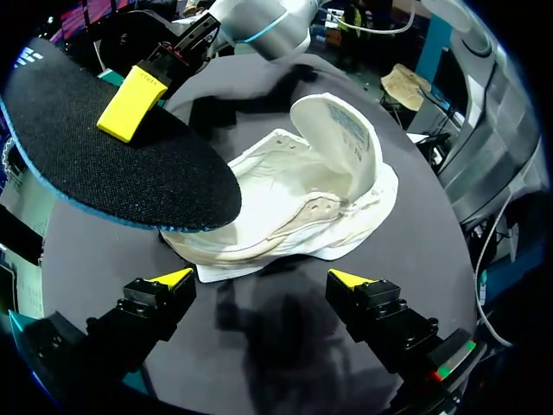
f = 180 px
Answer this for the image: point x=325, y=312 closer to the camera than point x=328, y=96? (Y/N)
N
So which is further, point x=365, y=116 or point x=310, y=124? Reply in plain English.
point x=365, y=116
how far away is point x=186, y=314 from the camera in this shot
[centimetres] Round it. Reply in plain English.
Around 17 centimeters.
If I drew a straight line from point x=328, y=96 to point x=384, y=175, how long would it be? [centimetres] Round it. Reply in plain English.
roughly 16 centimeters
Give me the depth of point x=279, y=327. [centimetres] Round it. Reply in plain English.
About 17 centimeters from the camera.
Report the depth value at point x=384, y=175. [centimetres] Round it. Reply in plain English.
The camera is 19 centimeters from point x=384, y=175.
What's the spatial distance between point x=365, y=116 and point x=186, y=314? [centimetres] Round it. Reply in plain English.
It comes to 52 centimeters.
